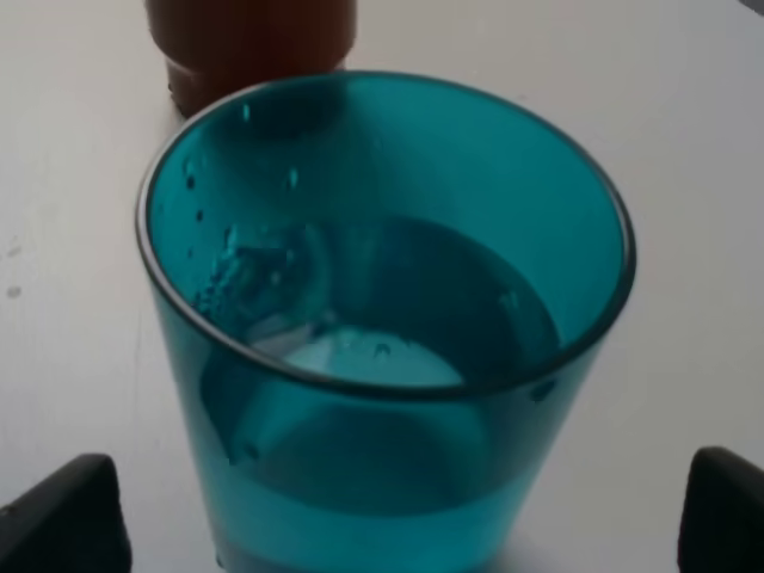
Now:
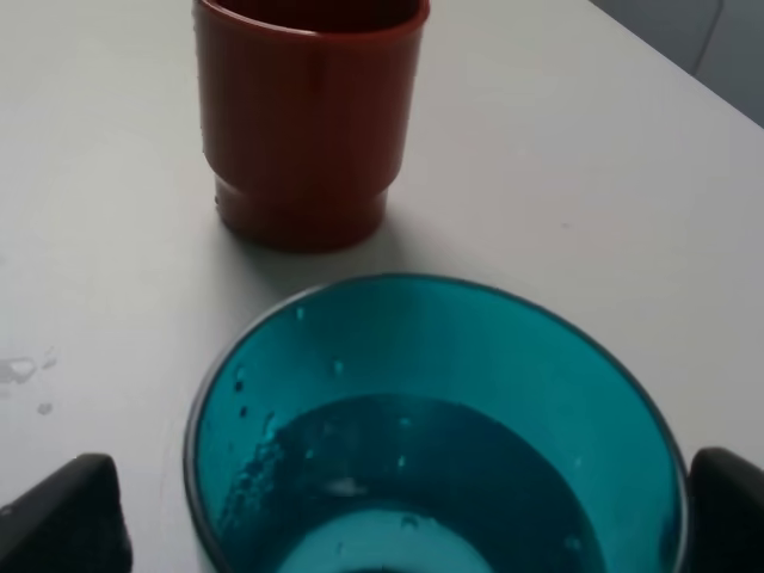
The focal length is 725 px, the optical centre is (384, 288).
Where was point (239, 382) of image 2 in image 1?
[190, 178]
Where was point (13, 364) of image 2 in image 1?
out of view
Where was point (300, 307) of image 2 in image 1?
[245, 105]
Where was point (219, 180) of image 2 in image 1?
[169, 63]
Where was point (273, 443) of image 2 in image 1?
[235, 258]
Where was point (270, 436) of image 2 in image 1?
[231, 252]
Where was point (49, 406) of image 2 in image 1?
[18, 289]
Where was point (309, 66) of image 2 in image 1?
out of view
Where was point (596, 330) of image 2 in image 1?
hidden
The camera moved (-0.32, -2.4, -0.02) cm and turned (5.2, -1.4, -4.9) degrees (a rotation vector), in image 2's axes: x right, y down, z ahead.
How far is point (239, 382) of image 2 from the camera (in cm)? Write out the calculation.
Match in image 1: (190, 178)
Lens distortion: small
Corrected for the turn = (190, 178) rotated by (-5.2, 1.4, 4.9) degrees = (218, 230)
Parallax in y = 230 - 382 = -152 px
Pixels from centre = 230 - 288 = -58 px
Depth = (focal length * move down - pixels from centre * move ahead) / parallax = (725 * (-2.4) - (-58) * (-0.02)) / (-152) = (-1740 - 1.16) / (-152) = -1741.16 / (-152) = 11.5 cm
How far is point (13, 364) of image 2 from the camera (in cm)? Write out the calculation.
Match in image 1: out of view, so can't triangulate
Estimated depth ~ 23.1 cm
